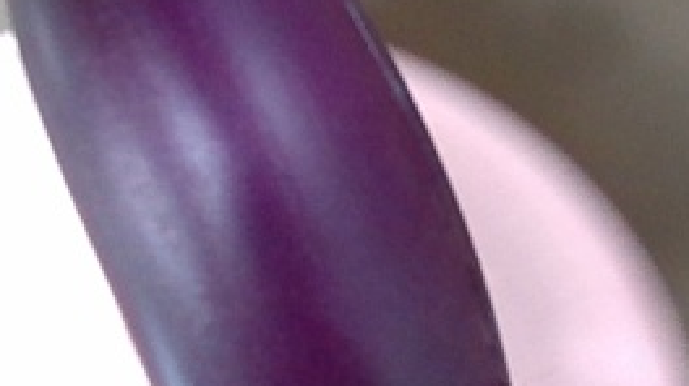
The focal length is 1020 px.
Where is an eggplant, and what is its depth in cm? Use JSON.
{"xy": [244, 144], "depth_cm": 9.4}
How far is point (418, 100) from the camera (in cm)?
18.6
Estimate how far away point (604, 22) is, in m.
0.200
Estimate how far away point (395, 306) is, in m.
0.102
